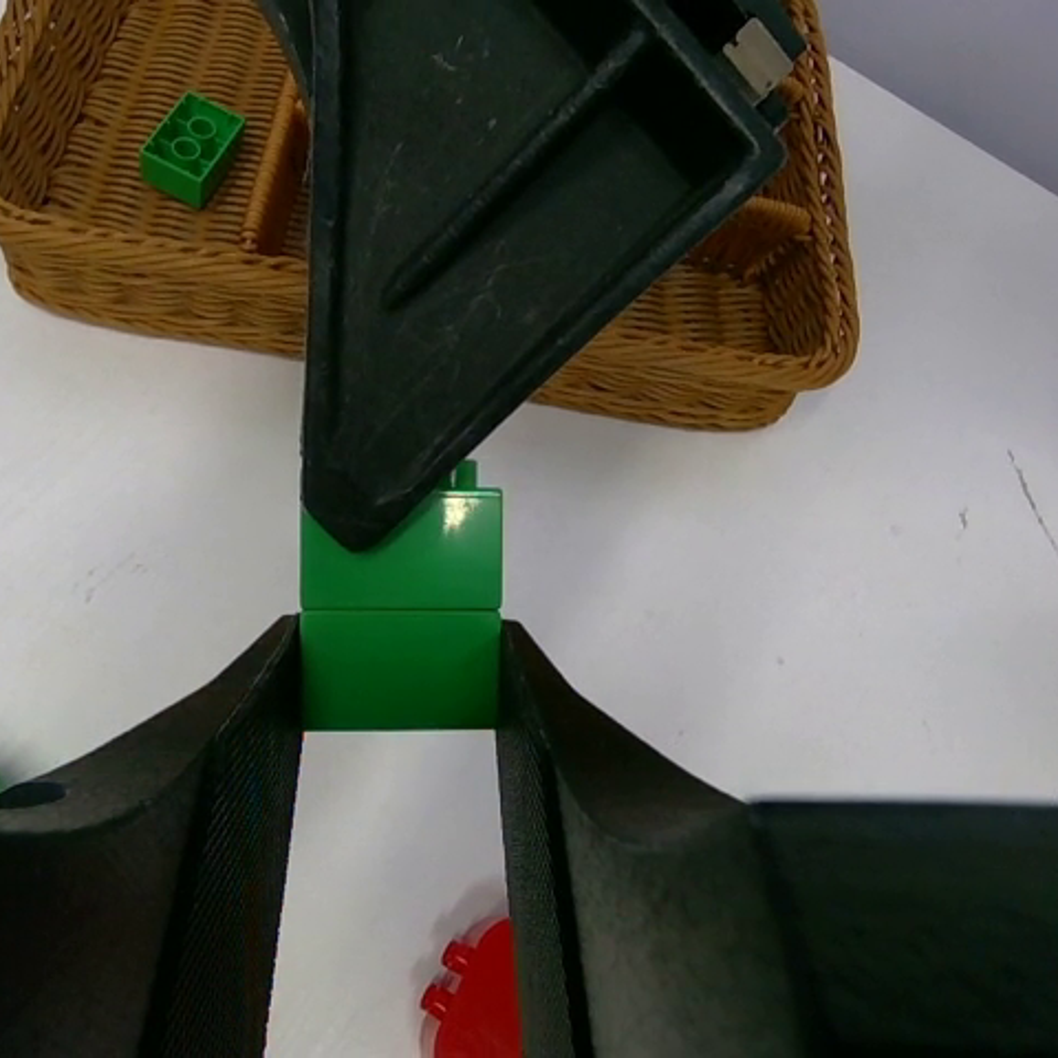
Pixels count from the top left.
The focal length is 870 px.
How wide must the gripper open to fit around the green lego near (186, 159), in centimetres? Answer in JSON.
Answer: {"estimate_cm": 3.8}
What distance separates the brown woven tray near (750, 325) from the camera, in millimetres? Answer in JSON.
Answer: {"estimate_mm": 447}
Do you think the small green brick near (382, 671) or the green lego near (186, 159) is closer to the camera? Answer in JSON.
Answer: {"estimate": "small green brick"}
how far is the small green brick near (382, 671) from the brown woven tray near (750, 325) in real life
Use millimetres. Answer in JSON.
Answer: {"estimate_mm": 380}
